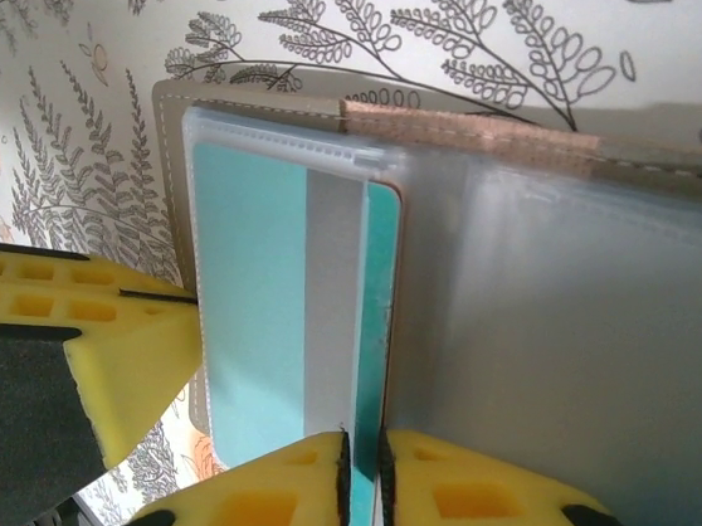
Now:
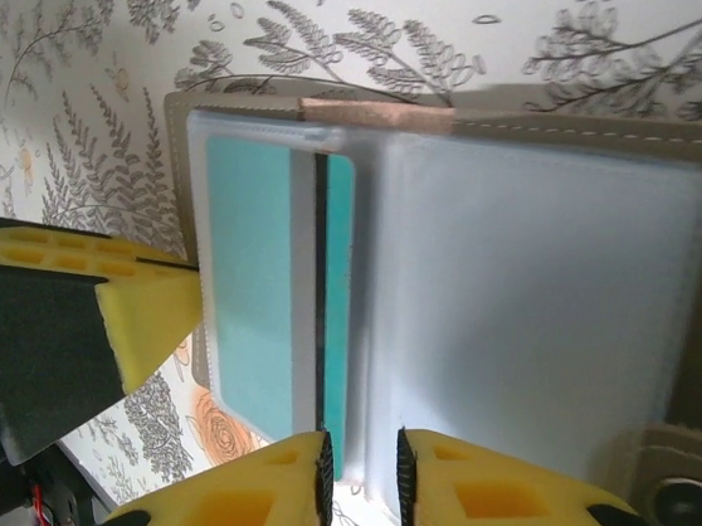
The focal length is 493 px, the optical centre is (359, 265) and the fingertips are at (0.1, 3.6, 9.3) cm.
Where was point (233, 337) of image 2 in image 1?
[235, 389]
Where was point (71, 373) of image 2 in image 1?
[33, 451]
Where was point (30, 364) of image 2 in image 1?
out of view
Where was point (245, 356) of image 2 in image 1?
[249, 410]
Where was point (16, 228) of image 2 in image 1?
out of view
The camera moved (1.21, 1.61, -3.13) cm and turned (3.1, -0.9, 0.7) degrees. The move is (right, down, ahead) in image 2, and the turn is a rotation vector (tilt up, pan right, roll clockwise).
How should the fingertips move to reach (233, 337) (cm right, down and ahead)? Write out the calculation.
Same point in image 1: (235, 389)
Lens distortion: small
Corrected for the turn = (235, 389) rotated by (-3.1, 0.9, -0.7) degrees = (243, 419)
Parallax in y = 419 - 337 = 82 px
Pixels from centre = 419 - 265 = 154 px
Depth = (focal length * move down - pixels from centre * move ahead) / parallax = (493 * 1.61 - 154 * (-3.13)) / 82 = (793.73 - (-482.02)) / 82 = 1275.75 / 82 = 15.6 cm
Right of the camera = (x - centre x) * depth / focal length = (233 - 359) * 15.6 / 493 = -4.0 cm
Down from the camera = (y - centre y) * depth / focal length = (337 - 265) * 15.6 / 493 = 2.3 cm
Offset = (right, down, depth) - fingertips = (-4.0, 2.3, 15.6) - (0.1, 3.6, 9.3) = (-4.1, -1.3, 6.3) cm
Between the fingers? no
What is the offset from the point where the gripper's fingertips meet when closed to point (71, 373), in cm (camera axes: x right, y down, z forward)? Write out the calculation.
Same point in image 1: (33, 451)
Lens distortion: small
Corrected for the turn = (33, 451) rotated by (-3.1, 0.9, -0.7) degrees = (39, 484)
Parallax in y = 484 - 373 = 111 px
Pixels from centre = 484 - 265 = 219 px
Depth = (focal length * move down - pixels from centre * move ahead) / parallax = (493 * 1.61 - 219 * (-3.13)) / 111 = (793.73 - (-685.47)) / 111 = 1479.2 / 111 = 13.3 cm
Right of the camera = (x - centre x) * depth / focal length = (71 - 359) * 13.3 / 493 = -7.8 cm
Down from the camera = (y - centre y) * depth / focal length = (373 - 265) * 13.3 / 493 = 2.9 cm
Offset = (right, down, depth) - fingertips = (-7.8, 2.9, 13.3) - (0.1, 3.6, 9.3) = (-7.9, -0.7, 4.0) cm
Between the fingers? no
